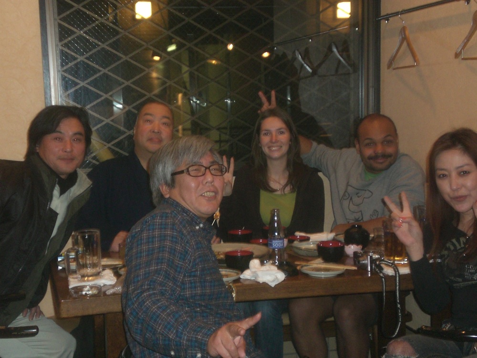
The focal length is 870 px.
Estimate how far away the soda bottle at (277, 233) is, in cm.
305.6
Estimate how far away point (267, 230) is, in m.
3.416
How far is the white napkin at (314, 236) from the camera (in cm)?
344.4
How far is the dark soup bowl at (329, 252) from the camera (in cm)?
309.6
